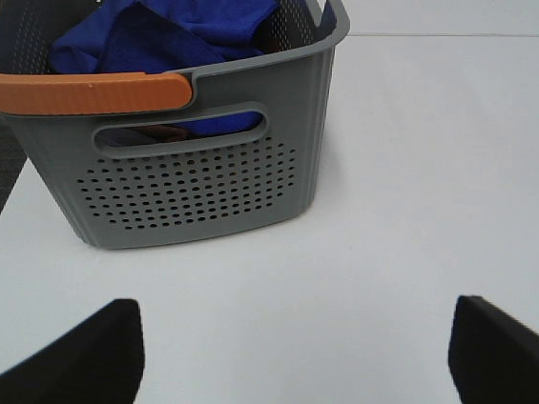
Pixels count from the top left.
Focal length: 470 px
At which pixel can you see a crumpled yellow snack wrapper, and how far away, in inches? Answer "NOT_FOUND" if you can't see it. NOT_FOUND
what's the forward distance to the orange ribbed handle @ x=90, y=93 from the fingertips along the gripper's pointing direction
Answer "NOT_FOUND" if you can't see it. 7.7 inches
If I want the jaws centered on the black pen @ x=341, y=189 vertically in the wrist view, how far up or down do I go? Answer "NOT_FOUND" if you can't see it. NOT_FOUND
